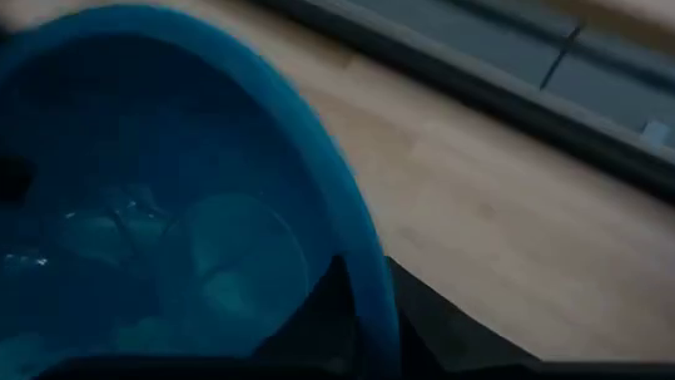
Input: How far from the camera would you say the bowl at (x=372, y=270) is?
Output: Its depth is about 78 millimetres.
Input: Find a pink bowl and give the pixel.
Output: No pink bowl in view, so I can't say.
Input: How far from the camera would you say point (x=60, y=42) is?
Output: Close to 107 millimetres.
